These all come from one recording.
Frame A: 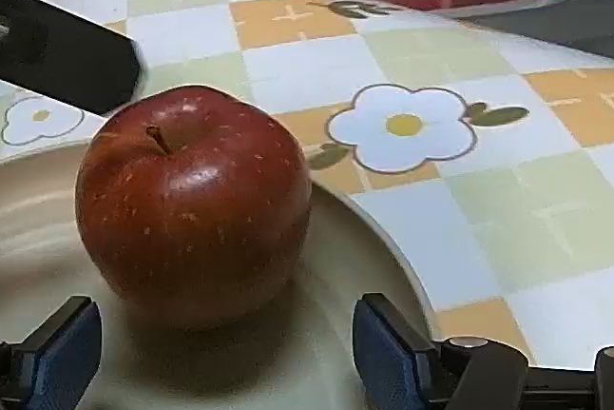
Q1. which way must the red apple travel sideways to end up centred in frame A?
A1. right

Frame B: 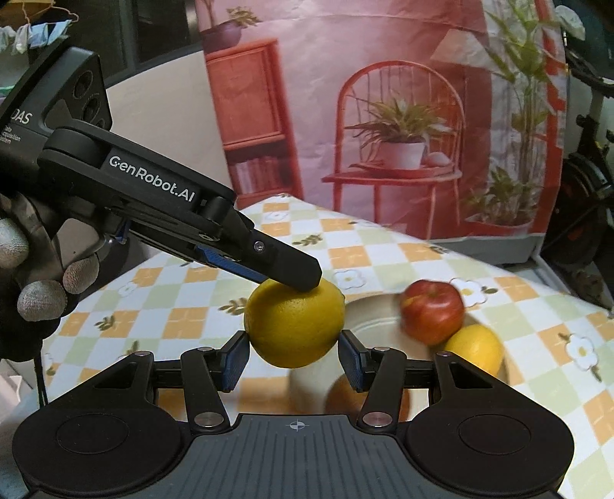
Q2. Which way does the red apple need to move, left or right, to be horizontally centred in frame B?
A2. left

